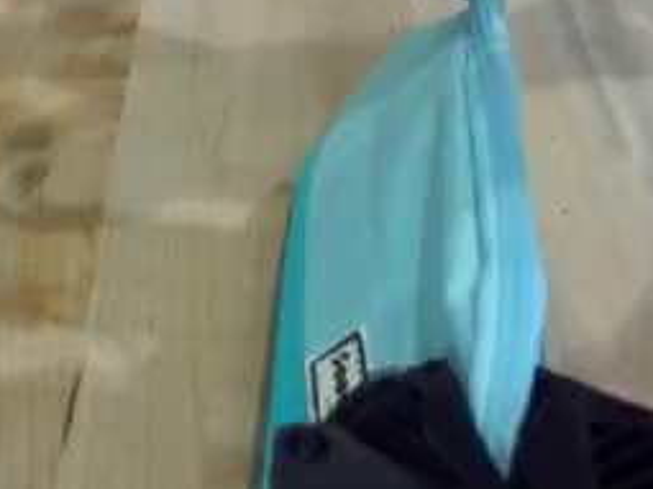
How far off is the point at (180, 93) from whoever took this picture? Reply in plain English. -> Looking through the camera, the point at (180, 93) is about 0.422 metres away.
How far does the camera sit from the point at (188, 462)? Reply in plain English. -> From the lens, the point at (188, 462) is about 0.287 metres away.
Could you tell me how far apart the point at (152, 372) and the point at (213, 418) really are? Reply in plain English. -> The distance separating the point at (152, 372) and the point at (213, 418) is roughly 0.028 metres.
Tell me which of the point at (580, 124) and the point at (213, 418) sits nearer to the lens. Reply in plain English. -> In the comparison between the point at (580, 124) and the point at (213, 418), the closer to the camera is the point at (213, 418).
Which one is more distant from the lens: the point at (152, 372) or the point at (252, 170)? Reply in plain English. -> Of the point at (152, 372) and the point at (252, 170), the more remote from the camera is the point at (252, 170).
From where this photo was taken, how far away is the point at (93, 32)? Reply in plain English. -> The scene depth at the point at (93, 32) is 0.448 metres.
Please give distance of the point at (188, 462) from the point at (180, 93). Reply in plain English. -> The vector from the point at (188, 462) to the point at (180, 93) has a length of 0.193 metres.
